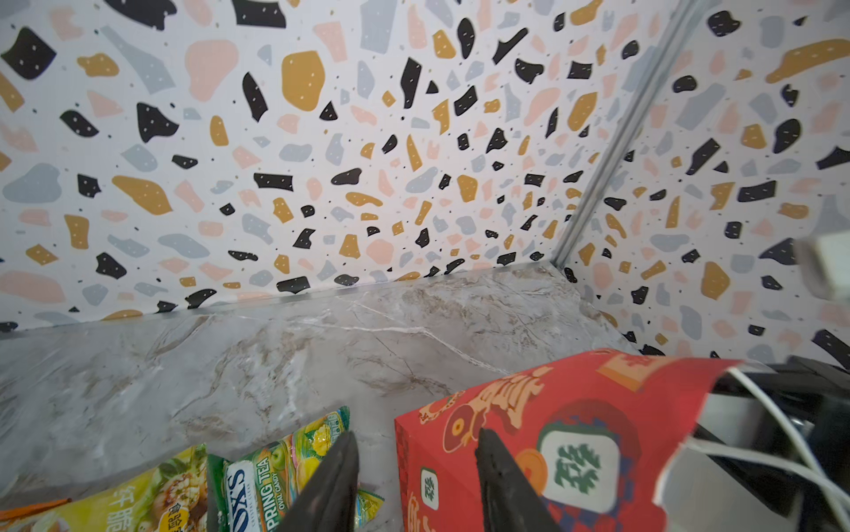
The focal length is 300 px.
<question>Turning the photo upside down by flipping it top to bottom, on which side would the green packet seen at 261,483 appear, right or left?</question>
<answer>left</answer>
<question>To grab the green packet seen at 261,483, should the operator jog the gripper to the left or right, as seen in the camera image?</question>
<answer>left</answer>
